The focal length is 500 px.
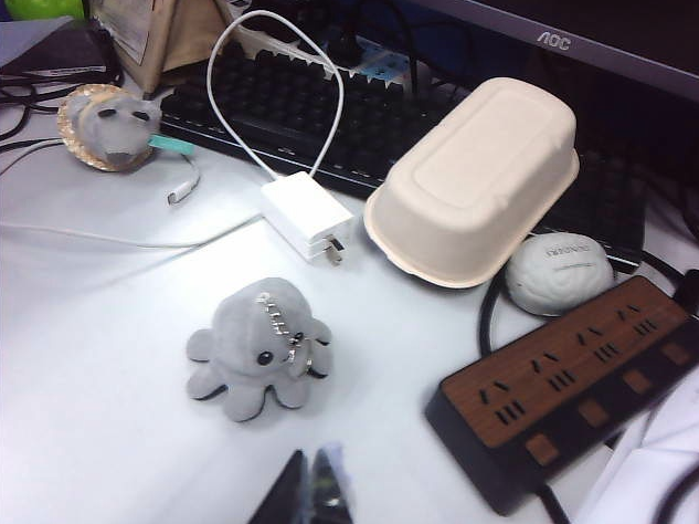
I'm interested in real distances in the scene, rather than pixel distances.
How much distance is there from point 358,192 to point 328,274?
0.298 ft

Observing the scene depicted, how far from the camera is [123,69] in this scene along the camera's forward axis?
0.539 m

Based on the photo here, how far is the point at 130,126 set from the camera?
0.403m

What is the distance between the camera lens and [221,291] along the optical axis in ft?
1.173

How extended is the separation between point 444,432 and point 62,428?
0.697ft

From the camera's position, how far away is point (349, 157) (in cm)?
42.5

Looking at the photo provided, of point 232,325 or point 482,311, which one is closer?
point 232,325

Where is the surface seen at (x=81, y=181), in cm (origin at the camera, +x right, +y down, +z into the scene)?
(-22.3, -6.7, 42.2)

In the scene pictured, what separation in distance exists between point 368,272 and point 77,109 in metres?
0.258

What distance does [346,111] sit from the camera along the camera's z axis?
1.522 feet

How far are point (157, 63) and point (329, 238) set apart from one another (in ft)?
0.902

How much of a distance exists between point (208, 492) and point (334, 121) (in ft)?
1.035

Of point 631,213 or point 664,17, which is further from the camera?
point 631,213

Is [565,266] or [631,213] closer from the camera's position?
[565,266]

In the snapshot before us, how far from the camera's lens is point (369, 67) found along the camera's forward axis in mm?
545

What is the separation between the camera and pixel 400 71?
0.549 metres

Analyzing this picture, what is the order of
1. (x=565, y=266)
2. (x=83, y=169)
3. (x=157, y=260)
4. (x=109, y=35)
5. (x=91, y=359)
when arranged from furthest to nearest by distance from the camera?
1. (x=109, y=35)
2. (x=83, y=169)
3. (x=157, y=260)
4. (x=565, y=266)
5. (x=91, y=359)

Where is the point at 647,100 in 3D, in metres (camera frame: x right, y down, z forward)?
(0.282, -0.153, 0.474)

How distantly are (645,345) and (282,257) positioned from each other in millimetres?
254

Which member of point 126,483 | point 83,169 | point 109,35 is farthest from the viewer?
point 109,35

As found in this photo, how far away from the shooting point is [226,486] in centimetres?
26.8

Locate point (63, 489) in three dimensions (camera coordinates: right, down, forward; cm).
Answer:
(-14.6, 11.6, 25.9)

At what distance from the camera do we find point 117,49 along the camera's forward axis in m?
0.536
